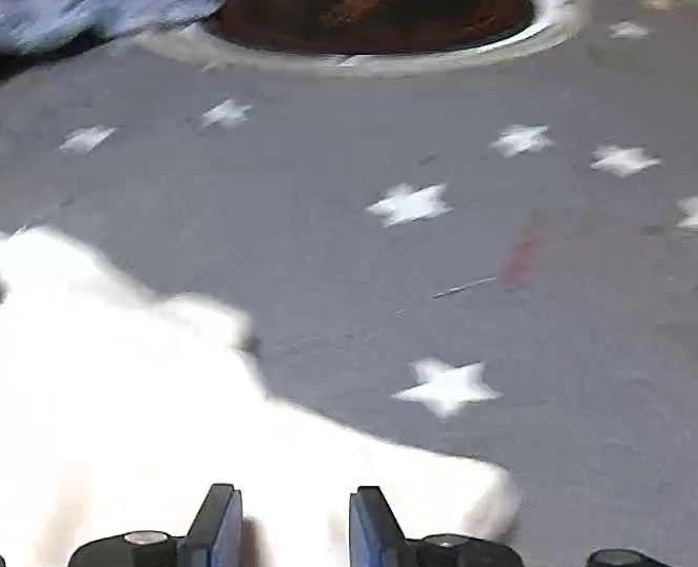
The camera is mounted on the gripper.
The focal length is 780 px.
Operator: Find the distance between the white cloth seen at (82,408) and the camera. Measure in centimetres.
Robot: Approximately 20.2 centimeters.
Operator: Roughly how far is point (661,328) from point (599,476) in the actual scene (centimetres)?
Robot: Approximately 6.8 centimeters.
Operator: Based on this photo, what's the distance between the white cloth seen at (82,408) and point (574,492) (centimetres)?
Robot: Approximately 13.3 centimeters.
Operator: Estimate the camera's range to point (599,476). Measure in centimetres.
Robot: Approximately 19.8 centimeters.
